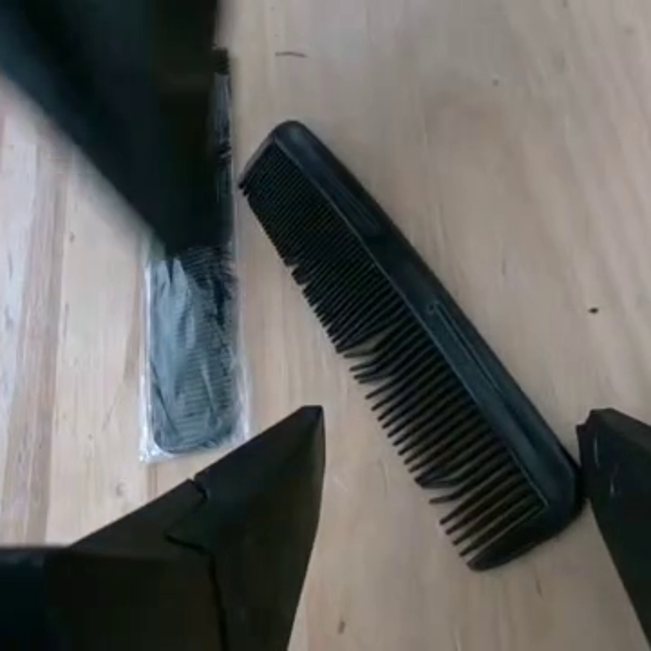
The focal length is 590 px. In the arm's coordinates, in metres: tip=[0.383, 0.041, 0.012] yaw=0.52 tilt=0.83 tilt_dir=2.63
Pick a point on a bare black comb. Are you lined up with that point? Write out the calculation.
Bare black comb: at (409, 344)
Spot straight below the gripper: (470, 435)
Error right in the picture ≈ -0.013 m
Error up in the picture ≈ 0.020 m
Picture right, in the arm's axes = (cos(yaw), sin(yaw)) = (cos(0.52), sin(0.52)) = (0.868, 0.497)
Picture up, in the arm's axes = (-sin(yaw), cos(yaw)) = (-0.497, 0.868)
Move = error right × picture right + error up × picture up = -0.013 × (0.868, 0.497) + 0.020 × (-0.497, 0.868) = (-0.021, 0.011) m
New position = tip + move = (0.383, 0.041) + (-0.021, 0.011) = (0.362, 0.052) m
Distance to move = √((-0.021)² + 0.011²) = 0.024 m
Lined up (within 0.02 m)? 0.024 ≥ 0.02, so no
